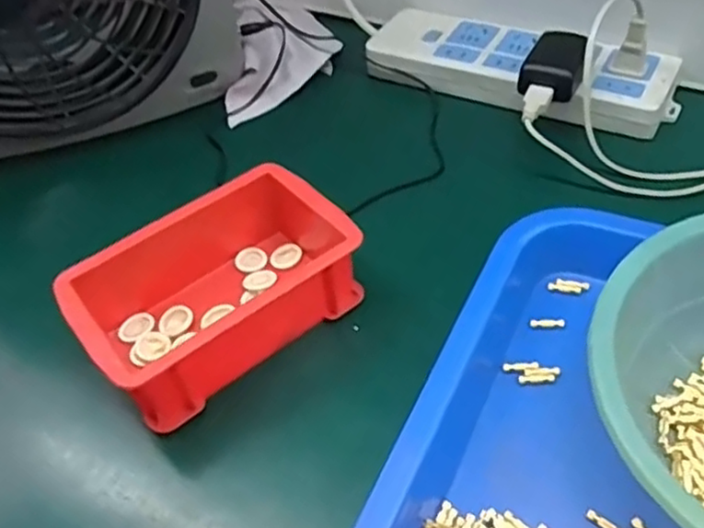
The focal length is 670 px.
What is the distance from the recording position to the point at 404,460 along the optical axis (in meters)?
0.294

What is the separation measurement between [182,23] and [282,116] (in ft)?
0.349

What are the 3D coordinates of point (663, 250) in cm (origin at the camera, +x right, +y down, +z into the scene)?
(14.9, -0.6, 31.8)

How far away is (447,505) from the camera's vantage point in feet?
1.015

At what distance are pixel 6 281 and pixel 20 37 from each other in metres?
0.228

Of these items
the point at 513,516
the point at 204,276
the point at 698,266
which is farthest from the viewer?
the point at 204,276

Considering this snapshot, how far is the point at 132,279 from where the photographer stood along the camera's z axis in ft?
1.285

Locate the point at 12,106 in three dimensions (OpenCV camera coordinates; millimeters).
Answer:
(-260, -121, 516)

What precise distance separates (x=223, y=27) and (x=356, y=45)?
4.83 inches

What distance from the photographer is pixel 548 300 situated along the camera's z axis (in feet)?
1.269

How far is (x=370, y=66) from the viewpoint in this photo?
571mm

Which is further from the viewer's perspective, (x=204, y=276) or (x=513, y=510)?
(x=204, y=276)

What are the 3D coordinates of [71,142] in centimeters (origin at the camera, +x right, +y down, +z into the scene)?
(-23.0, -10.0, 55.2)

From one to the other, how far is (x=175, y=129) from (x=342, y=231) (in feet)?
0.842

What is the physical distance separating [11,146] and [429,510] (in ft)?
1.448

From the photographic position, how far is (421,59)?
0.539 meters

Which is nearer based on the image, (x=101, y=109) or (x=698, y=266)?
(x=698, y=266)

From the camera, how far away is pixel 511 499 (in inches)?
12.13

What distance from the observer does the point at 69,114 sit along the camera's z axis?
0.538 meters

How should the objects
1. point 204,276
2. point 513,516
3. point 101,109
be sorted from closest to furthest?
point 513,516 < point 204,276 < point 101,109

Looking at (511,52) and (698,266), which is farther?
(511,52)

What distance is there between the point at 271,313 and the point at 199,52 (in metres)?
0.273

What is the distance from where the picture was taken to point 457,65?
0.526 m
